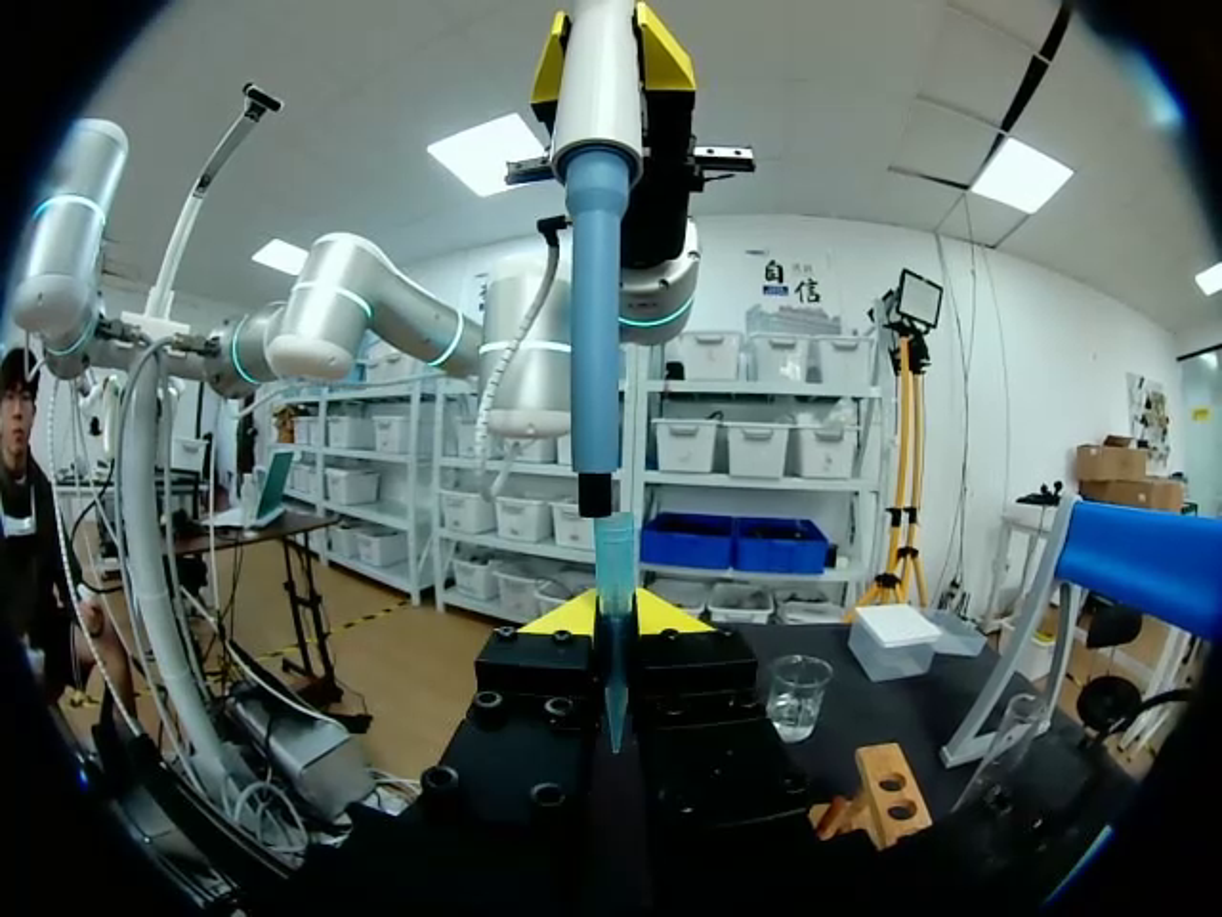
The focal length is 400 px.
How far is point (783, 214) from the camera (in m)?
2.183
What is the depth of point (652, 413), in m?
2.074
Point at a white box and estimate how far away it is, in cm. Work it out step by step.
Pixel: (684, 440)
Edge pixels: (657, 446), (713, 446)
Size in pixels = 713 - 657 = 56 px
Real size ≈ 24.5 cm
Distance = focal length * real size / size in pixels = 400 * 24.5 / 56 = 175.0 cm
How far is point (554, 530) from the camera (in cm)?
216.5
